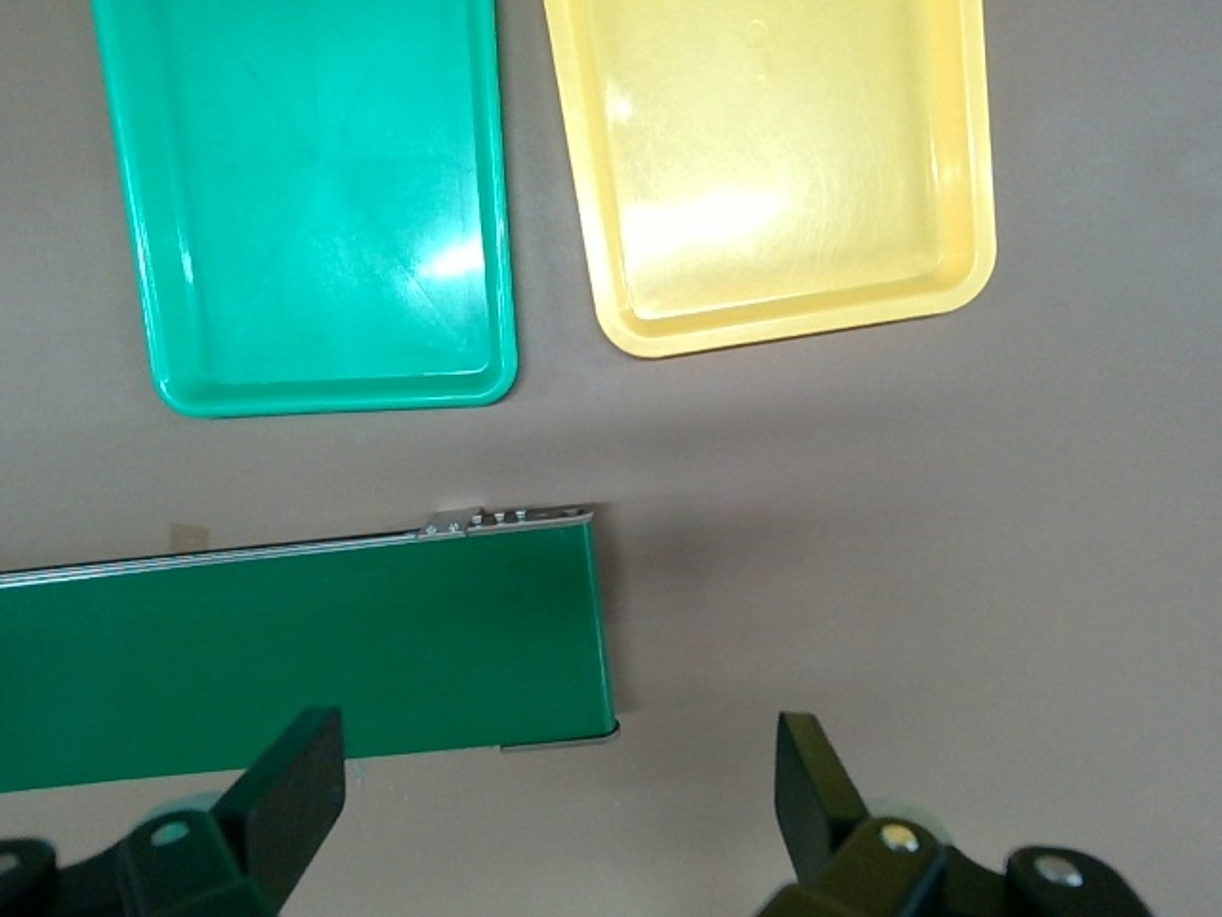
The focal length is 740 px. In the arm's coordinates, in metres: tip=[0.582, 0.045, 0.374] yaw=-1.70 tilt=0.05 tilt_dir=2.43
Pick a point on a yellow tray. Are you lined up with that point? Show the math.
Yellow tray: pixel (783, 163)
Going straight down, the gripper lands at: (609, 463)
Gap right in the image ≈ 0.122 m
Gap up in the image ≈ 0.205 m
Image right, in the arm's axes = (cos(yaw), sin(yaw)) = (cos(-1.70), sin(-1.70)) = (-0.129, -0.992)
Image up, in the arm's axes = (-sin(yaw), cos(yaw)) = (0.992, -0.129)
Move = gap right · image right + gap up · image up = 0.122 · (-0.129, -0.992) + 0.205 · (0.992, -0.129) = (0.188, -0.147) m
Target = tip + move = (0.582, 0.045) + (0.188, -0.147) = (0.770, -0.102) m
Distance to move = √(0.188² + (-0.147)²) = 0.239 m
Lined up (within 0.02 m)? 0.239 ≥ 0.02, so no
